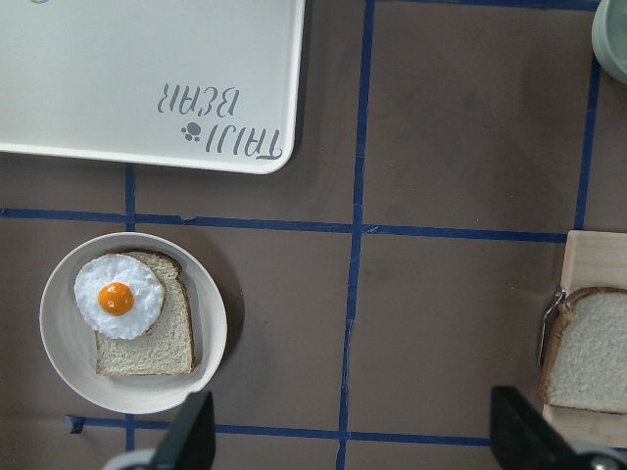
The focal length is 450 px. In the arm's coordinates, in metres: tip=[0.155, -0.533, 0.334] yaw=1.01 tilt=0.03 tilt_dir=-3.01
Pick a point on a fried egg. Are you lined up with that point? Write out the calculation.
Fried egg: at (119, 291)
Going straight down, the gripper lands at: (334, 267)
Gap right in the image ≈ -0.222 m
Gap up in the image ≈ -0.018 m
Image right, in the arm's axes = (cos(yaw), sin(yaw)) = (cos(1.01), sin(1.01)) = (0.532, 0.847)
Image up, in the arm's axes = (-sin(yaw), cos(yaw)) = (-0.847, 0.532)
Move = gap right · image right + gap up · image up = -0.222 · (0.532, 0.847) + (-0.018) · (-0.847, 0.532) = (-0.103, -0.198) m
Goal = tip + move = (0.155, -0.533) + (-0.103, -0.198) = (0.052, -0.731) m
Distance to move = √((-0.103)² + (-0.198)²) = 0.223 m
Lined up (within 0.02 m)? 0.223 ≥ 0.02, so no
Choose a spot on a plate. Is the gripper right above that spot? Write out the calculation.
Plate: at (69, 338)
Going straight down, the gripper lands at: (334, 267)
Gap right in the image ≈ -0.291 m
Gap up in the image ≈ -0.074 m
Image right, in the arm's axes = (cos(yaw), sin(yaw)) = (cos(1.01), sin(1.01)) = (0.532, 0.847)
Image up, in the arm's axes = (-sin(yaw), cos(yaw)) = (-0.847, 0.532)
Move = gap right · image right + gap up · image up = -0.291 · (0.532, 0.847) + (-0.074) · (-0.847, 0.532) = (-0.092, -0.286) m
Goal = tip + move = (0.155, -0.533) + (-0.092, -0.286) = (0.063, -0.819) m
Distance to move = √((-0.092)² + (-0.286)²) = 0.300 m
Lined up (within 0.02 m)? 0.300 ≥ 0.02, so no
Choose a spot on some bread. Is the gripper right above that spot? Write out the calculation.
Bread: at (584, 371)
Going straight down, the gripper lands at: (334, 267)
Gap right in the image ≈ 0.261 m
Gap up in the image ≈ -0.110 m
Image right, in the arm's axes = (cos(yaw), sin(yaw)) = (cos(1.01), sin(1.01)) = (0.532, 0.847)
Image up, in the arm's axes = (-sin(yaw), cos(yaw)) = (-0.847, 0.532)
Move = gap right · image right + gap up · image up = 0.261 · (0.532, 0.847) + (-0.110) · (-0.847, 0.532) = (0.232, 0.163) m
Goal = tip + move = (0.155, -0.533) + (0.232, 0.163) = (0.387, -0.370) m
Distance to move = √(0.232² + 0.163²) = 0.284 m
Lined up (within 0.02 m)? 0.284 ≥ 0.02, so no
